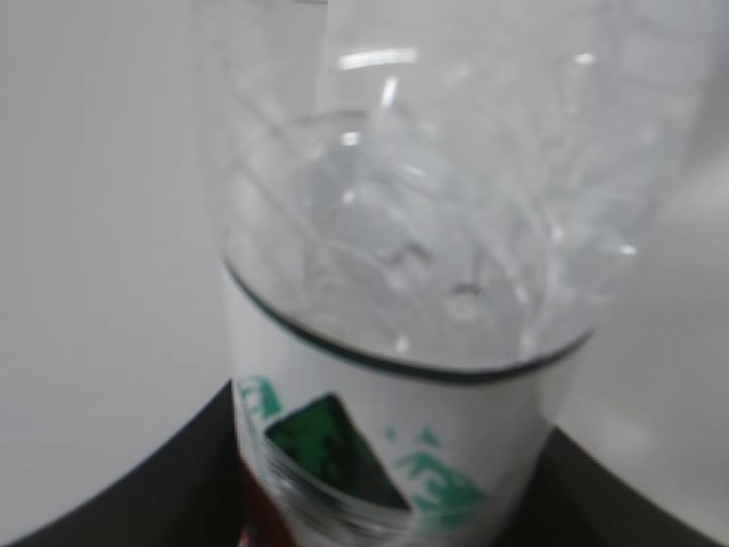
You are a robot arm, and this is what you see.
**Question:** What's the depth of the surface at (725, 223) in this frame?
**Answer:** 7.3 in.

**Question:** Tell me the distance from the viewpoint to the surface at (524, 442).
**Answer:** 3.6 in.

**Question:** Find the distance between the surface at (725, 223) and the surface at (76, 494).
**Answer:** 11.9 in.

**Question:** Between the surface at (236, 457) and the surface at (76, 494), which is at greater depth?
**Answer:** The surface at (76, 494).

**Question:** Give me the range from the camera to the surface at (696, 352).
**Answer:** 7.9 in.

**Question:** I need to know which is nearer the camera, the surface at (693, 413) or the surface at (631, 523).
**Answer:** The surface at (631, 523).

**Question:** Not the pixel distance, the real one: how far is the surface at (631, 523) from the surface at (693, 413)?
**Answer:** 6.2 in.

